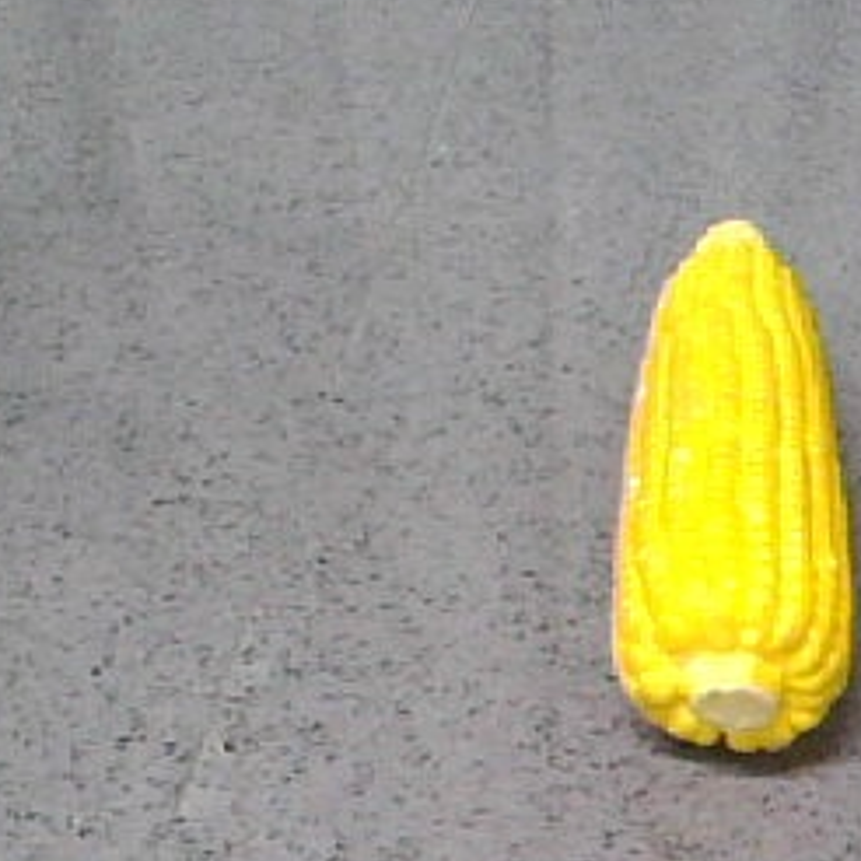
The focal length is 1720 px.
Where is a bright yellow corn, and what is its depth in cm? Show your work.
Position in the image: (729, 628)
Endpoints: (624, 486), (841, 486)
Apparent size = 841 - 624 = 217 px
Physical size: about 4.7 cm
Depth = focal length * physical size / apparent size = 1720 * 4.7 / 217 = 37.3 cm
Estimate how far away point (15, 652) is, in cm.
38.1
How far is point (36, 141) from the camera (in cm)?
53.5
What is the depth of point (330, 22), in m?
0.60
